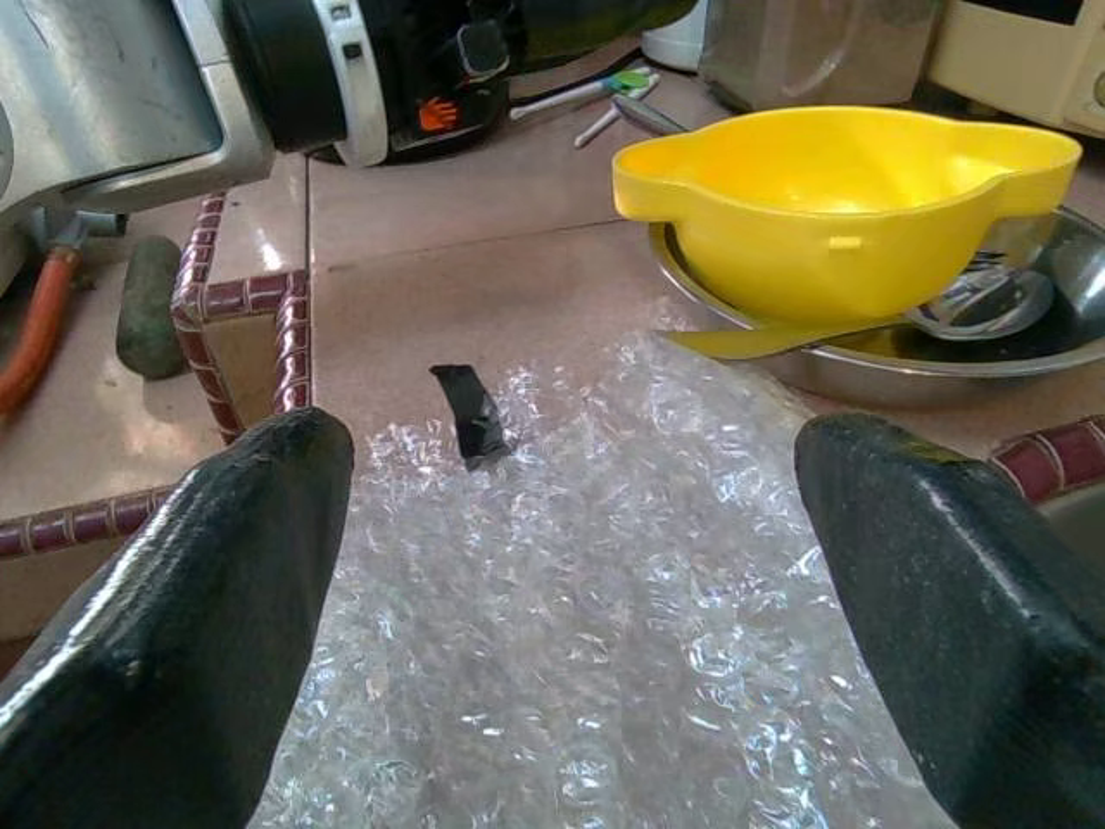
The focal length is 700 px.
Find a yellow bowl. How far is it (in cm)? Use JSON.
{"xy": [796, 228], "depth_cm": 20.1}
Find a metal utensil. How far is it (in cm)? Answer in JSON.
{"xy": [995, 301], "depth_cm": 24.1}
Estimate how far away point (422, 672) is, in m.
0.129
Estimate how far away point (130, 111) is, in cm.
17.8
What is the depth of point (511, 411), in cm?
21.1
